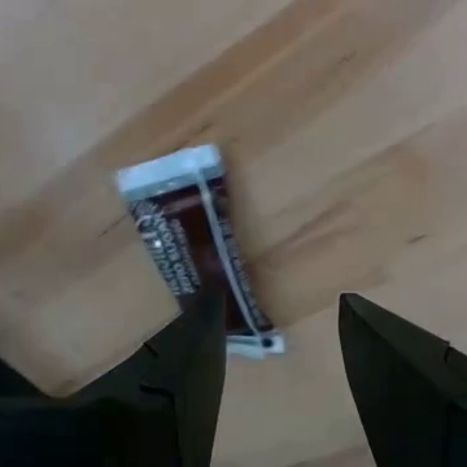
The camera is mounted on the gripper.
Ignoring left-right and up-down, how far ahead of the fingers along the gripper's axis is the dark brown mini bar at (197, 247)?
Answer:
Looks like 2.5 cm.
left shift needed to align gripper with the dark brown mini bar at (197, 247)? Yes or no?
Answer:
Yes.
